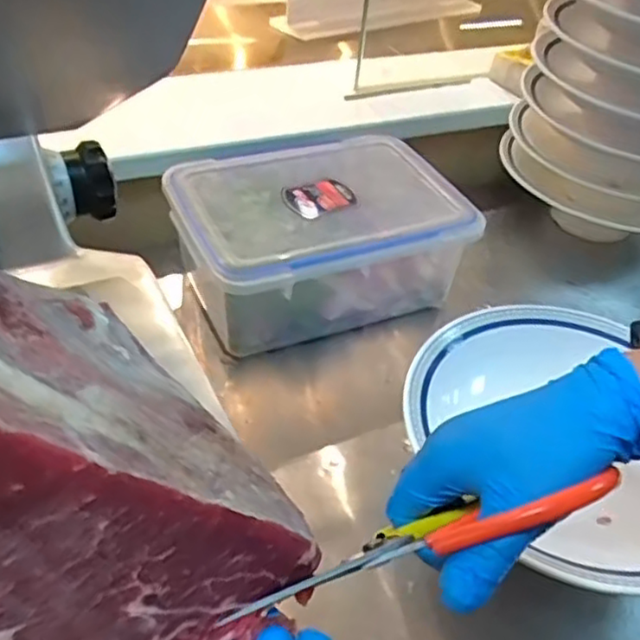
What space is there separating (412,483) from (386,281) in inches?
16.48

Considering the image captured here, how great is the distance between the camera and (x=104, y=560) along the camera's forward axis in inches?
8.72

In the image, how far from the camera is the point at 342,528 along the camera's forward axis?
59.0cm

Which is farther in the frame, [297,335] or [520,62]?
[520,62]

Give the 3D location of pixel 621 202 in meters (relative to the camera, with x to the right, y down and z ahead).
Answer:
(0.364, -0.142, 0.813)

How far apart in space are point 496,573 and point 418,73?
84.4cm

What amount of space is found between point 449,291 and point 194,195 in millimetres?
312

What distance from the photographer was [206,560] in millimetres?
250

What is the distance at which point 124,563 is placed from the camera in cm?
22.8

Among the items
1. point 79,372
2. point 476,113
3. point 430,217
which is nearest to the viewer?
point 79,372

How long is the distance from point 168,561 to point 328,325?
1.713ft

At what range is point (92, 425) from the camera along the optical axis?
21.5 centimetres

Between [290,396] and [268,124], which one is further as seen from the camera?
[268,124]

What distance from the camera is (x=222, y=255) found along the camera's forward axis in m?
0.65

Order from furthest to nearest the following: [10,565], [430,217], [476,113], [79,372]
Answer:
[476,113] → [430,217] → [79,372] → [10,565]

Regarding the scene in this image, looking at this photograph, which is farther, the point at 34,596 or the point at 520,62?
the point at 520,62

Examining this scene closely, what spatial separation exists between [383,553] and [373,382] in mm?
479

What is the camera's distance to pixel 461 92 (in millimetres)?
951

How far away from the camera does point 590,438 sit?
0.31m

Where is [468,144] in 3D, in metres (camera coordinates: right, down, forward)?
(0.212, -0.251, 0.960)

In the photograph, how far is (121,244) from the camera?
808mm

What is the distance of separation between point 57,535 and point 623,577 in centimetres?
41.1

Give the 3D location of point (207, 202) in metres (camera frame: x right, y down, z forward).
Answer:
(-0.116, -0.120, 0.690)
